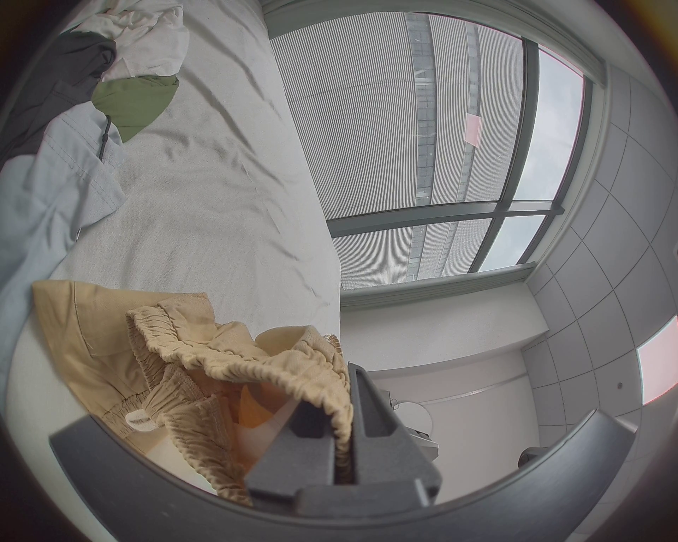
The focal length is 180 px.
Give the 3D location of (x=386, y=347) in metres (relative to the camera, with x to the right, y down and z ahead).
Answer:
(0.532, 0.841, 1.895)

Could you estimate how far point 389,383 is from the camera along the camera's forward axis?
2213mm

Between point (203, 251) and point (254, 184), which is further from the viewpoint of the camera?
point (254, 184)

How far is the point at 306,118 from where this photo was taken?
0.893 m

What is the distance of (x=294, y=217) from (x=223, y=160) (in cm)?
38.8

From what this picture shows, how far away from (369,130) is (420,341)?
2012 mm

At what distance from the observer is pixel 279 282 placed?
0.512m

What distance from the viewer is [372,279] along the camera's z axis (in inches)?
79.35

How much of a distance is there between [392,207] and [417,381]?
2.237 metres

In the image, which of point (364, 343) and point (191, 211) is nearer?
point (191, 211)

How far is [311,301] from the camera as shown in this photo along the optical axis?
75.8 centimetres

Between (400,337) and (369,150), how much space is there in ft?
6.011

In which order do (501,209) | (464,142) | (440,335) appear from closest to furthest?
1. (464,142)
2. (501,209)
3. (440,335)

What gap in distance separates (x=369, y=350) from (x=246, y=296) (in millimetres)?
1843

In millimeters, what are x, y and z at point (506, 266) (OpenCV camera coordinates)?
(2245, -57, 1891)

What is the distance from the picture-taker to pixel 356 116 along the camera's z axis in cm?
90.1

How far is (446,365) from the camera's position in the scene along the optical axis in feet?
6.170

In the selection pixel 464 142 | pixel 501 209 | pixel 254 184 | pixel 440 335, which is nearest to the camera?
pixel 254 184

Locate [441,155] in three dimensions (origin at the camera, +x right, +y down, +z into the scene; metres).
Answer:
(0.745, -0.828, 1.068)

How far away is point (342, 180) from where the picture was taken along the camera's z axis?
1.245m

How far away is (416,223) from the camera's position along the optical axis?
138.1cm

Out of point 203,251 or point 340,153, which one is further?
point 340,153

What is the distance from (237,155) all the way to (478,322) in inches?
99.91
